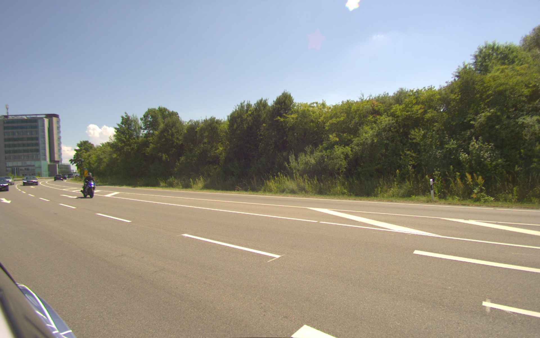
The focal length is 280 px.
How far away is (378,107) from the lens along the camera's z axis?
65.8 ft

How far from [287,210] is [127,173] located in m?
36.9

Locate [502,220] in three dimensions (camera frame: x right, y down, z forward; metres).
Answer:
(6.74, 1.46, 7.99)

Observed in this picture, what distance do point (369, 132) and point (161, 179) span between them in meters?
25.3

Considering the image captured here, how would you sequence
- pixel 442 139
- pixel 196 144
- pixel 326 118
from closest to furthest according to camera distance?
1. pixel 442 139
2. pixel 326 118
3. pixel 196 144

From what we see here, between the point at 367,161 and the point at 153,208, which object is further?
the point at 367,161

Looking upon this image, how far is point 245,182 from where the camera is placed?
24.7 metres

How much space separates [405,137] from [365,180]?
3689 millimetres

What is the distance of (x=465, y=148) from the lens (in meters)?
15.2

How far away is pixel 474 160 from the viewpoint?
14.1 metres

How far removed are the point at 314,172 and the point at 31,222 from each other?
16.1m

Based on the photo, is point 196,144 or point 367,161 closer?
point 367,161

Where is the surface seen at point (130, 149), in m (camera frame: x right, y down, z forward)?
(-19.42, -2.60, 40.40)

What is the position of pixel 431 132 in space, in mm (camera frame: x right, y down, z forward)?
(9682, -1998, 16430)

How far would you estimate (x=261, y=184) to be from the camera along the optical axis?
2275cm

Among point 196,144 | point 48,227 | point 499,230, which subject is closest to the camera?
point 499,230

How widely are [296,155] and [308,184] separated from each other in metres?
4.25

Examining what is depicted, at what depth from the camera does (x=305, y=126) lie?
23.1m

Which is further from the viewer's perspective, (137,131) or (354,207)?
(137,131)

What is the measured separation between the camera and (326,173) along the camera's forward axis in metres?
19.8

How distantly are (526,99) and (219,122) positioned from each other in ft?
79.3

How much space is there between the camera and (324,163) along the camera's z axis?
771 inches

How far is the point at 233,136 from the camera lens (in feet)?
89.4
